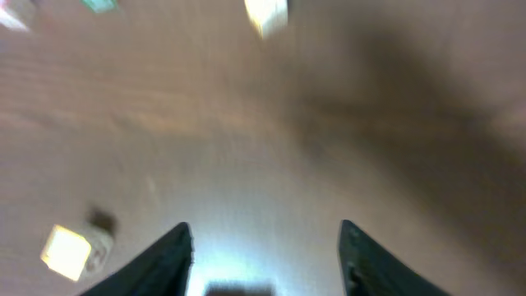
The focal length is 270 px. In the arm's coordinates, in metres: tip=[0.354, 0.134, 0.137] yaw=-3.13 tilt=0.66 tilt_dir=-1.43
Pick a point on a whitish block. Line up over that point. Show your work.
Whitish block: pixel (274, 17)
Spot straight below the gripper: (276, 223)
Error right in the image: about 0.001 m
Error up in the image: about 0.188 m
Image right, in the arm's axes = (cos(yaw), sin(yaw)) = (cos(-3.13), sin(-3.13)) = (-1.000, -0.012)
Image up, in the arm's axes = (-sin(yaw), cos(yaw)) = (0.012, -1.000)
Move = error right * image right + error up * image up = 0.001 * (-1.000, -0.012) + 0.188 * (0.012, -1.000) = (0.001, -0.188) m
Goal = tip + move = (0.354, 0.134) + (0.001, -0.188) = (0.355, -0.054) m
Distance to move = sqrt(0.001^2 + (-0.188)^2) = 0.188 m
Already lined up (within 0.02 m)? 0.188 >= 0.02, so no
